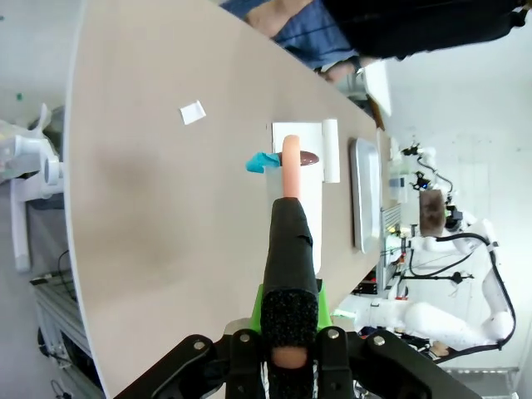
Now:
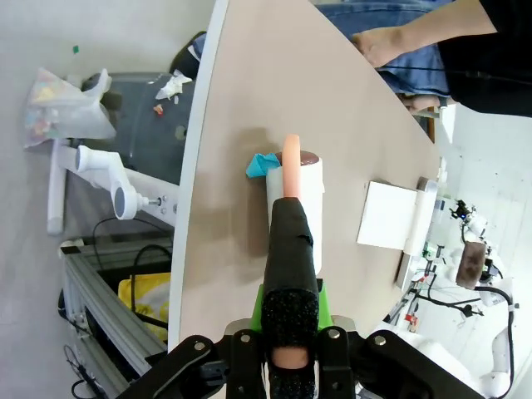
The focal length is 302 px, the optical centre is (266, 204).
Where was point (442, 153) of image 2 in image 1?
[392, 135]
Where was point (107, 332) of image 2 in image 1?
[74, 338]
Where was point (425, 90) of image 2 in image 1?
[329, 52]
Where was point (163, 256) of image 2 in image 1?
hidden
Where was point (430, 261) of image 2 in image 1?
[403, 238]
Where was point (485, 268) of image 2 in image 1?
[448, 213]
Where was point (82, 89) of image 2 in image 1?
[29, 128]
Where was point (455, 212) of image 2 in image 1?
[416, 184]
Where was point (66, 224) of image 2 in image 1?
[33, 261]
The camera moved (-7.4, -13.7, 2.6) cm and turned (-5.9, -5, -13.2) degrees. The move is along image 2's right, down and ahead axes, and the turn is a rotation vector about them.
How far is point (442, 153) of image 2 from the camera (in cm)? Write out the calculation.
In image 1: (392, 135)
Lens distortion: too large to triangulate
Depth ≈ 341.4 cm
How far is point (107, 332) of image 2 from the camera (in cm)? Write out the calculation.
In image 1: (74, 338)
Lens distortion: too large to triangulate
Depth ≈ 53.6 cm
